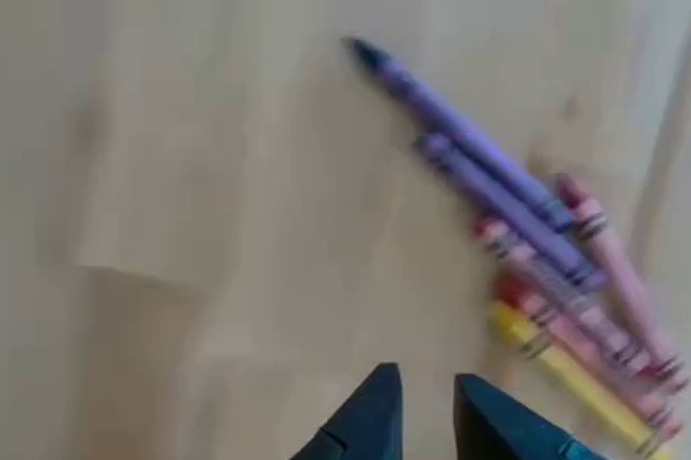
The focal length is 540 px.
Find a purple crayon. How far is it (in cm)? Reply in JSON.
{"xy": [441, 151], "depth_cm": 17.6}
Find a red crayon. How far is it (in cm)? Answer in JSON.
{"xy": [600, 239], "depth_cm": 18.8}
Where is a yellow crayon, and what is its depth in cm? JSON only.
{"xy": [519, 331], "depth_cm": 19.0}
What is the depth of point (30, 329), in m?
0.176
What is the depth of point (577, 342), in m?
0.193
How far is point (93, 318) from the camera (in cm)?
17.8
